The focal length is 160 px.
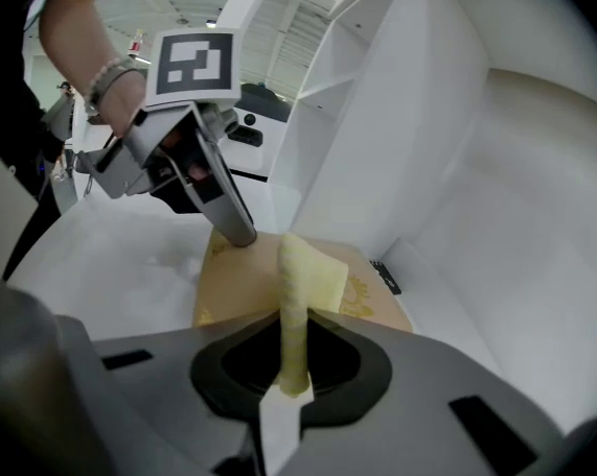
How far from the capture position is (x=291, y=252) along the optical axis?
0.098m

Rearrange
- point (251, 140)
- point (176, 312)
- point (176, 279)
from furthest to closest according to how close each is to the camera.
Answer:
1. point (251, 140)
2. point (176, 279)
3. point (176, 312)

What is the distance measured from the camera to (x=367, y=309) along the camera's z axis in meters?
0.150

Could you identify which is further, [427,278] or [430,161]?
[427,278]

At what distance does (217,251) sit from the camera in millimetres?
135

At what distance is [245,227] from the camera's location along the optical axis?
0.452ft

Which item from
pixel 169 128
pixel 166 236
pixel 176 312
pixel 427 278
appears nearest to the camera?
pixel 169 128

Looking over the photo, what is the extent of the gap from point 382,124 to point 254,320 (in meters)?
0.224

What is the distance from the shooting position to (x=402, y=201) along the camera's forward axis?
227mm

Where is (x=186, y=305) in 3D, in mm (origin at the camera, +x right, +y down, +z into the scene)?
(-109, 67, 129)

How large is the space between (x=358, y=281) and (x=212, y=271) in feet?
0.522

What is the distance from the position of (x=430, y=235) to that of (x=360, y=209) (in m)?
0.180

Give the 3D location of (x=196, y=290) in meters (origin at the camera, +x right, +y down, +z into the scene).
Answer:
(-0.107, 0.056, 0.144)

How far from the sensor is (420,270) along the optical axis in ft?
0.811

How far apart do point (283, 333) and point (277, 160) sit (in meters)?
0.407

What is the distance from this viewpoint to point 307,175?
0.439 meters

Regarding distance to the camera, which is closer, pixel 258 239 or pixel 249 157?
pixel 258 239

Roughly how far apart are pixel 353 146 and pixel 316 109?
0.873 ft

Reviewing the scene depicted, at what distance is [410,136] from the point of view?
15.7 cm

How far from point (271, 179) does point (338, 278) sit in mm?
373

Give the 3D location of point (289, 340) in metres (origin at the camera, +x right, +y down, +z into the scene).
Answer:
(-0.006, 0.061, 0.084)

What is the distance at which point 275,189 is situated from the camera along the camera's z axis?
0.423 meters

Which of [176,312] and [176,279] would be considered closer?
[176,312]
